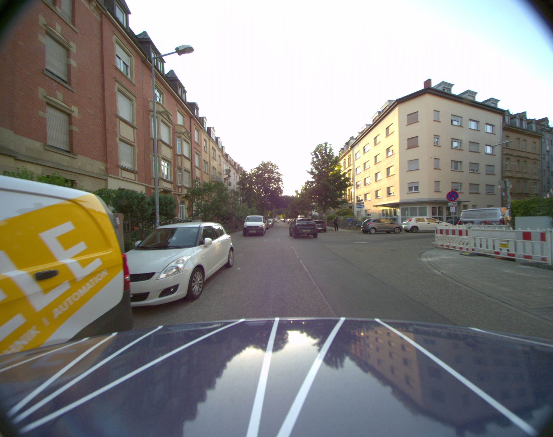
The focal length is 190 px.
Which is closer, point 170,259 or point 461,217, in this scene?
point 170,259

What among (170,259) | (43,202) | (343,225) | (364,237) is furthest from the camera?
(343,225)

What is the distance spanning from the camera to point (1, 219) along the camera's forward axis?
1.21 meters

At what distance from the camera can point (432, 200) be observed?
2304 centimetres

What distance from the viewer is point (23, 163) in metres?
8.55

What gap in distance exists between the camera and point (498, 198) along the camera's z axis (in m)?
28.1

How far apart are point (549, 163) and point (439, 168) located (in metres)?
29.2

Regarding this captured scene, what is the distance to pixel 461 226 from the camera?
11.4m

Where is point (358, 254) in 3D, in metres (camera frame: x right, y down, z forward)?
(3.61, 1.51, 8.68)

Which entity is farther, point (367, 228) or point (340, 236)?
point (367, 228)

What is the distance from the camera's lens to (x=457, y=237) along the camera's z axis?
320 inches

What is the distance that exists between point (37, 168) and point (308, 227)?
14451 millimetres

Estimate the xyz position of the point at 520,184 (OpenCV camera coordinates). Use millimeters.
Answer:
(37880, -5658, 30270)

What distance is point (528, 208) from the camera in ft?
22.1

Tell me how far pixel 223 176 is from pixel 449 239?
126 ft

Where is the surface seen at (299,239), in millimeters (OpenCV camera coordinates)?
(1572, 1413, 14196)

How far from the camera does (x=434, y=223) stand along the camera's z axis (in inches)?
704

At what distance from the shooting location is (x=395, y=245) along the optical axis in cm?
1138

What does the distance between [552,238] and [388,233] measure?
555 inches

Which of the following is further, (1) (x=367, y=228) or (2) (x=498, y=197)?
(2) (x=498, y=197)

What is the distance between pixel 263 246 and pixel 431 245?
9.55m

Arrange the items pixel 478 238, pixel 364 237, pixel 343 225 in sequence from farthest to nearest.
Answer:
pixel 343 225
pixel 364 237
pixel 478 238

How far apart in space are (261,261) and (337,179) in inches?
698
